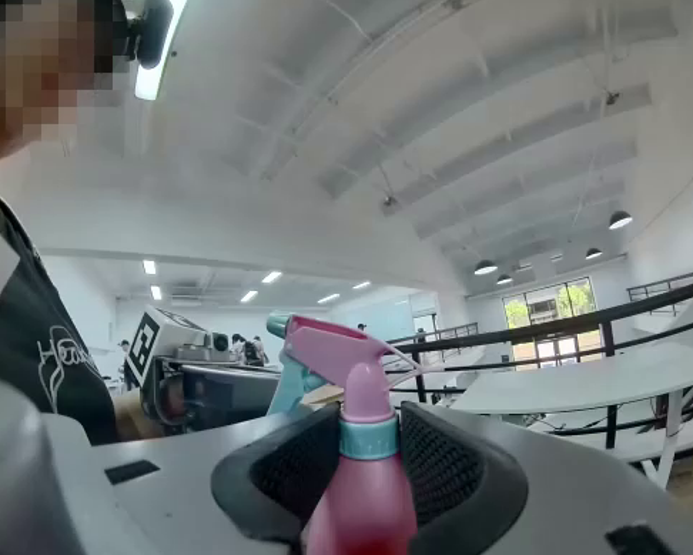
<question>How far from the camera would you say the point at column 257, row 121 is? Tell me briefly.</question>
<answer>The point at column 257, row 121 sits 217.8 centimeters from the camera.</answer>
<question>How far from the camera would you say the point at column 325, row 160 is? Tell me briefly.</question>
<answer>The point at column 325, row 160 sits 328.7 centimeters from the camera.</answer>
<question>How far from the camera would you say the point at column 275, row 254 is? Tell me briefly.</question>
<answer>The point at column 275, row 254 sits 314.0 centimeters from the camera.</answer>
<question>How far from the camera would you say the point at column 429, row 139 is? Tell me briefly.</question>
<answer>The point at column 429, row 139 sits 306.2 centimeters from the camera.</answer>
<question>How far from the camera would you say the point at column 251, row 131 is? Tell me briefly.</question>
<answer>The point at column 251, row 131 sits 236.0 centimeters from the camera.</answer>
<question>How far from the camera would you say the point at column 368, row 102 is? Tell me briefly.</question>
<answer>The point at column 368, row 102 sits 238.8 centimeters from the camera.</answer>
